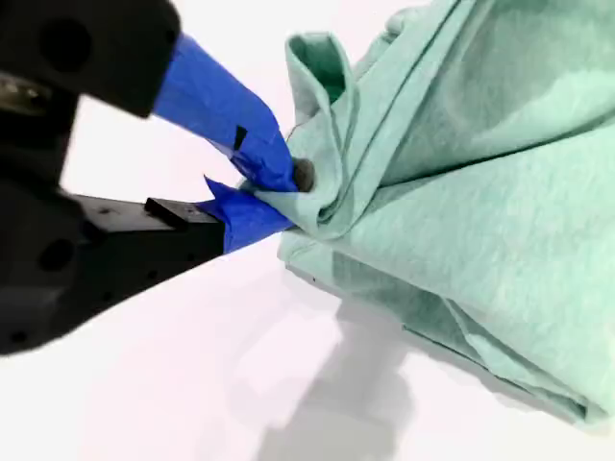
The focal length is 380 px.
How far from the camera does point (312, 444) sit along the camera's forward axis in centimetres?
13.3

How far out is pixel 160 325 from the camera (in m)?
0.201

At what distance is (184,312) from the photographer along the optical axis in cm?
19.2

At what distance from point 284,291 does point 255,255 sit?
0.025 metres

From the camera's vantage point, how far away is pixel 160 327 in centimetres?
20.1

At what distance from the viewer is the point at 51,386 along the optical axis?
25.2 cm

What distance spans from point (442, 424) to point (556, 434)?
1.13 inches

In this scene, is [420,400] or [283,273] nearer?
[420,400]

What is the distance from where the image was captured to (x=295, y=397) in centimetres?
14.2

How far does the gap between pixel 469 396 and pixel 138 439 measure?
16.7cm

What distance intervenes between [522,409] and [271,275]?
0.101m

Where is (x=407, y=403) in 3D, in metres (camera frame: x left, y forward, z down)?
(-0.030, 0.117, 0.052)

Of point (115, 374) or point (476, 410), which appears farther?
point (115, 374)

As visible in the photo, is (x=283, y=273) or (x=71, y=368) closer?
(x=283, y=273)

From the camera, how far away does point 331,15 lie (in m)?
0.180

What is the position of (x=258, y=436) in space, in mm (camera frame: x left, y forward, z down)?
(20, 148, 79)

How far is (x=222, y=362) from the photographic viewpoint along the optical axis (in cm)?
16.9

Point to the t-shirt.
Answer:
(480, 211)
